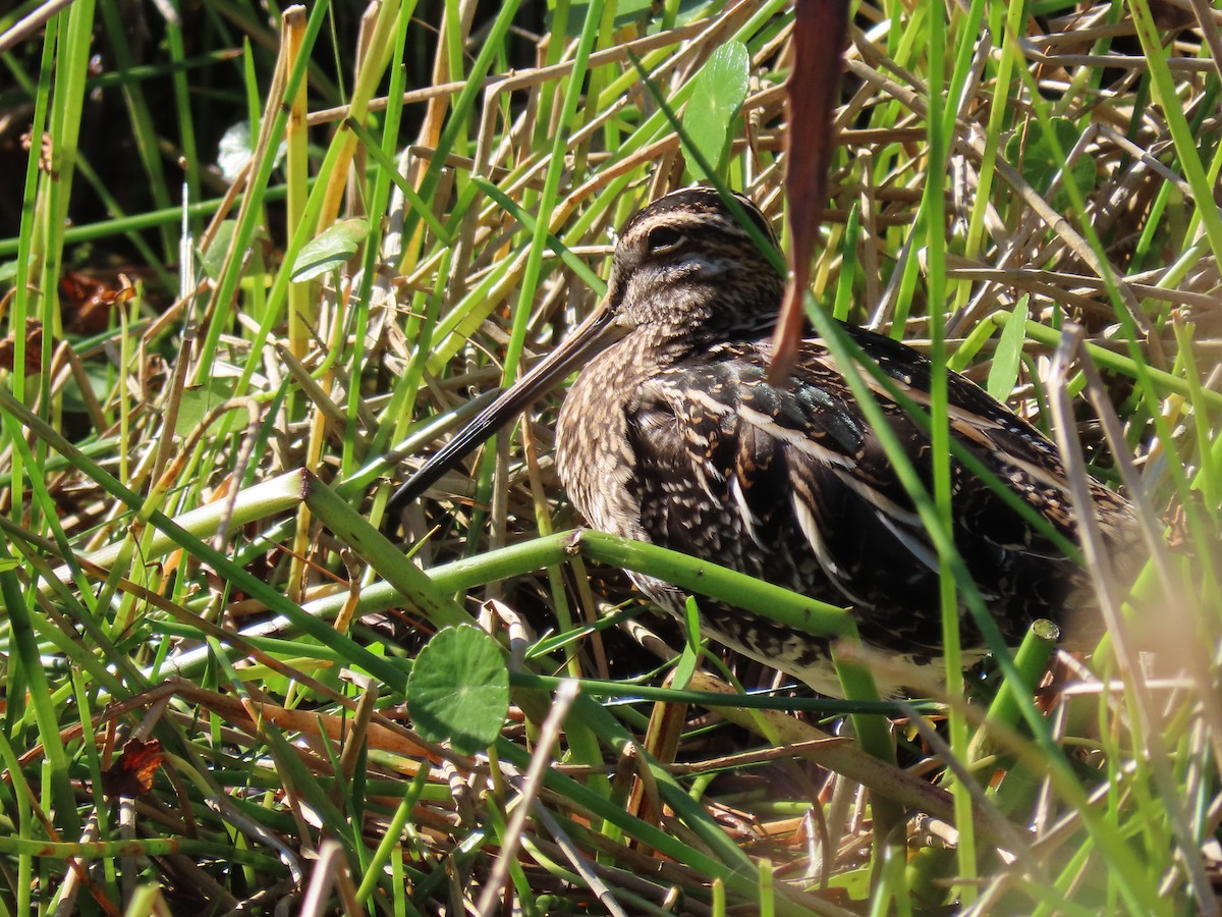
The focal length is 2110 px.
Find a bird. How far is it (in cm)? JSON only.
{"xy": [783, 456], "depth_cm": 50.2}
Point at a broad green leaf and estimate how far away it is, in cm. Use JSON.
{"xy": [715, 105], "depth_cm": 52.5}
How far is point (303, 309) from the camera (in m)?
0.594
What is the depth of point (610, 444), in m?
0.536
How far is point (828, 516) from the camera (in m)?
0.497
